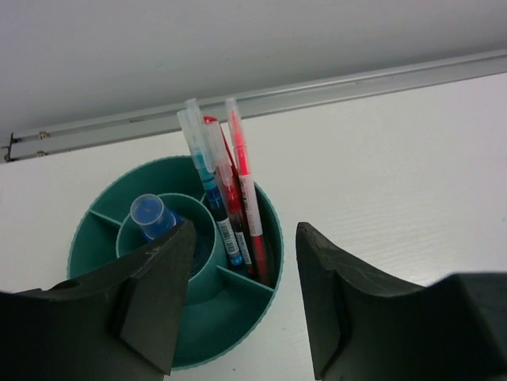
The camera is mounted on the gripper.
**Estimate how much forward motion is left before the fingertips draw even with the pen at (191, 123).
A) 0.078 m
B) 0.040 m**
A

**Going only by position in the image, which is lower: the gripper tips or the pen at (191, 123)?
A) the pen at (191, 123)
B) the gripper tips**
B

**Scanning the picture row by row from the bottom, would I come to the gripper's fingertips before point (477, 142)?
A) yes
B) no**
A

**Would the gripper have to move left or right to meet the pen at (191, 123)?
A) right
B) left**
B

